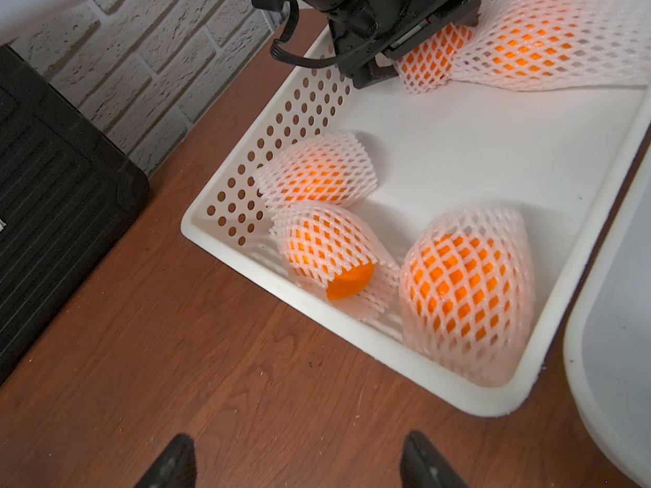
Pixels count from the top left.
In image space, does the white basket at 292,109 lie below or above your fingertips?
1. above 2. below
1
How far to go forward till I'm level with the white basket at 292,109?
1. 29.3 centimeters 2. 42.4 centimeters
1
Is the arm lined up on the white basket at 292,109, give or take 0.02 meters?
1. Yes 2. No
2
